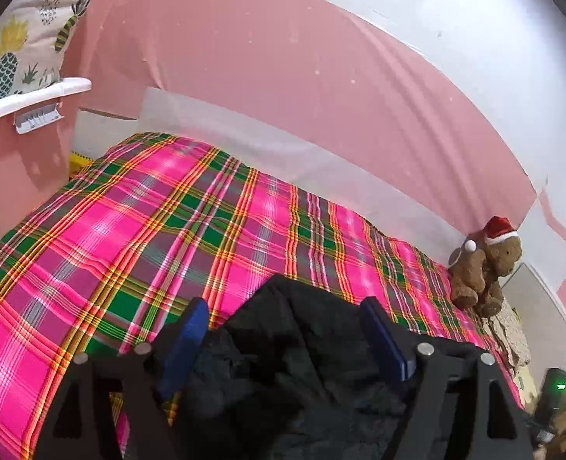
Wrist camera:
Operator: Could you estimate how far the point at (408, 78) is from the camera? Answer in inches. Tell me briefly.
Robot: 21.9 inches.
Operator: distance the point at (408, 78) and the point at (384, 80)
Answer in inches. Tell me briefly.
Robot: That's roughly 3.3 inches.
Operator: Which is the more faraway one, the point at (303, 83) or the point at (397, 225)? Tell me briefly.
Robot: The point at (397, 225) sits farther back.
